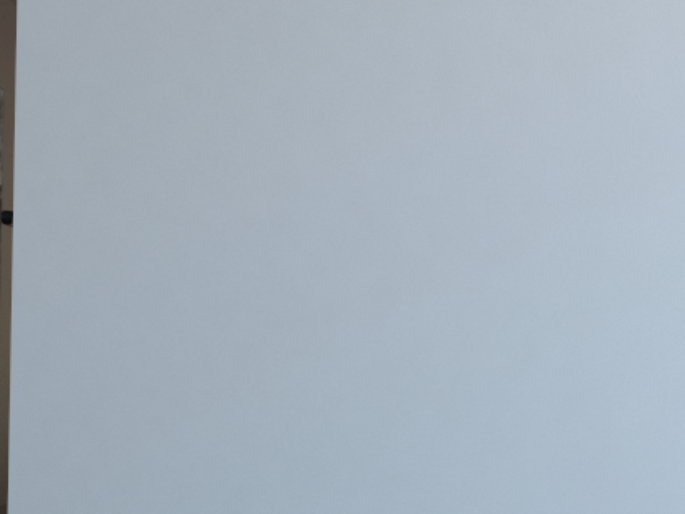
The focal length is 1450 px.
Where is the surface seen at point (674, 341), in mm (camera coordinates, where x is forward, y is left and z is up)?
(2250, -524, -134)

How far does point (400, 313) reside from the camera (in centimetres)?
228

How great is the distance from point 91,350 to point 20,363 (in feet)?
0.36

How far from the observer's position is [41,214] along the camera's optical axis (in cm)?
233

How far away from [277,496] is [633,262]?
67 cm

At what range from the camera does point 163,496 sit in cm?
228

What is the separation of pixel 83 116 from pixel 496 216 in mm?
669

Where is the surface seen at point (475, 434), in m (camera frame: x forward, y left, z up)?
(2.26, -0.21, -0.28)

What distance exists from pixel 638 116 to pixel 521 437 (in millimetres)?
543

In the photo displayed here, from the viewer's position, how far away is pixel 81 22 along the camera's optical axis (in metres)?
2.35

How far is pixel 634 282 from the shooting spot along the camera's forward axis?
7.42ft

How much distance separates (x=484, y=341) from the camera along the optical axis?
89.4 inches

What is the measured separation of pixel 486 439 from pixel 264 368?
366mm

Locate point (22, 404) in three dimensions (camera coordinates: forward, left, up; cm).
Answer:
(231, 50, -23)

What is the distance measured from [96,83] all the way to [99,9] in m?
0.12

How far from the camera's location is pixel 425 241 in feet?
7.51

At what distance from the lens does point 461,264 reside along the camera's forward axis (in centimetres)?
228

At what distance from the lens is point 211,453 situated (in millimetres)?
2284
